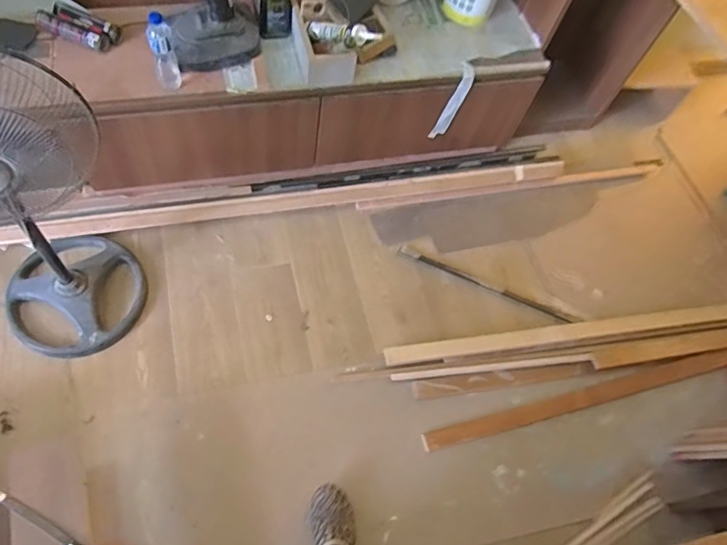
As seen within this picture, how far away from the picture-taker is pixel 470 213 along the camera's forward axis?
1.78 m

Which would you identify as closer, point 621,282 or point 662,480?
point 662,480

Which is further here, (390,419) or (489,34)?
(489,34)

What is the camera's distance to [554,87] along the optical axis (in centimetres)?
191.7

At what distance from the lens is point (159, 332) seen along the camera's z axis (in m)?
1.43

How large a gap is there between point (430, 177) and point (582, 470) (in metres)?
1.04

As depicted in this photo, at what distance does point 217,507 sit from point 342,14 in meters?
1.40

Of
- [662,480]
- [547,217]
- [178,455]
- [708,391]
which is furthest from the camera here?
[547,217]

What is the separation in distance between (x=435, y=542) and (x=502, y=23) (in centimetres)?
157.2

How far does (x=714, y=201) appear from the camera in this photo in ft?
6.40

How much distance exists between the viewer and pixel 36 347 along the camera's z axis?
1.37 metres

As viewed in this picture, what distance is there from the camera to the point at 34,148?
922 millimetres

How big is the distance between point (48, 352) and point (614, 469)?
164.7 cm

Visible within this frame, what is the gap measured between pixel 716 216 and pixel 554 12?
954 mm

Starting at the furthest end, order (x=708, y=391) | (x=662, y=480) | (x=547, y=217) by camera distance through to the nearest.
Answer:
(x=547, y=217) > (x=708, y=391) > (x=662, y=480)

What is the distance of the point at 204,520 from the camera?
1.21 meters

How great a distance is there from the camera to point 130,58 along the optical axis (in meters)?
1.41

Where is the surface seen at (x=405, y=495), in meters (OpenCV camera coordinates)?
(0.108, 0.593, 1.294)

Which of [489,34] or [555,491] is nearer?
[555,491]

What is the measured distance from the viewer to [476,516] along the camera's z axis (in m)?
1.32

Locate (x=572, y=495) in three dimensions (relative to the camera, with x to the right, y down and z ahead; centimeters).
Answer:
(56.4, 61.3, 137.7)

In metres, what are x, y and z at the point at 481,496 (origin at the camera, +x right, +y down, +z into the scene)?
(0.313, 0.608, 1.339)

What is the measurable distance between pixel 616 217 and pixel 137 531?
183.1cm
